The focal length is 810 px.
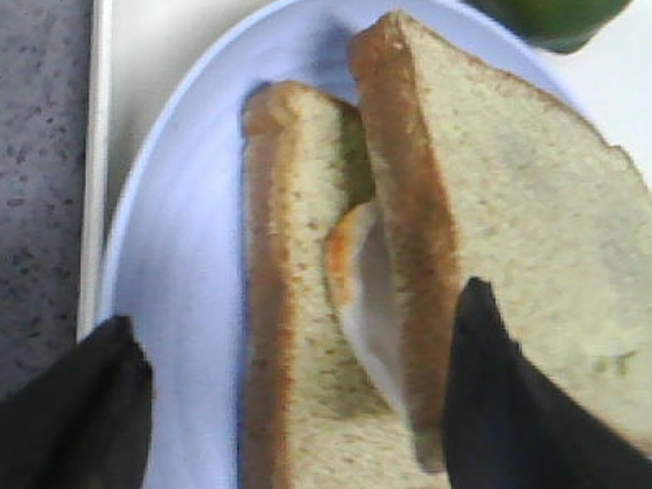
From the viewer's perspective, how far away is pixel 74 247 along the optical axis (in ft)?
0.668

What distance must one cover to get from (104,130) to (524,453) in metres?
0.142

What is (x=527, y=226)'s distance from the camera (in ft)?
0.683

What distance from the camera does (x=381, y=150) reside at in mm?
202

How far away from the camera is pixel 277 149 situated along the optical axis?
21.1cm

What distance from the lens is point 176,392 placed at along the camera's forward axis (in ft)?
0.650

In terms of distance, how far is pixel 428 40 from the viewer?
0.215 metres

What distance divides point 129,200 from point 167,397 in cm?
5.2

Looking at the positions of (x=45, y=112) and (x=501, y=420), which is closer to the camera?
(x=501, y=420)

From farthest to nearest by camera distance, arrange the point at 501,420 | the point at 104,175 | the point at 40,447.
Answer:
the point at 104,175 > the point at 501,420 > the point at 40,447

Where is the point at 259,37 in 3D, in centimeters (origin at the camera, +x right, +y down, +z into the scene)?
(-1.8, -5.5, 21.0)

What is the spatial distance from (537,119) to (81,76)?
0.131 meters

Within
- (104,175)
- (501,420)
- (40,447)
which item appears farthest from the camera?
(104,175)

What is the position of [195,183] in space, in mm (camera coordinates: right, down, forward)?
(-35, -16, 214)

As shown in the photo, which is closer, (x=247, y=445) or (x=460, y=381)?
(x=460, y=381)

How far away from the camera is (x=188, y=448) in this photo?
19.7 cm

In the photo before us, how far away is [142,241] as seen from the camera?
0.183m

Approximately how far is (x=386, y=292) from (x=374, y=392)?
0.087 feet

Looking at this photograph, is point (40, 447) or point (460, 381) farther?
point (460, 381)

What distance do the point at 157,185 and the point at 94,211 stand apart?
0.062 feet

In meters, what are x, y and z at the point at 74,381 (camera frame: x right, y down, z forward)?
(-0.030, 0.016, 0.096)

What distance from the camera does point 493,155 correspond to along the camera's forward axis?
211 mm

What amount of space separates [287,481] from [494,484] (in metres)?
0.099
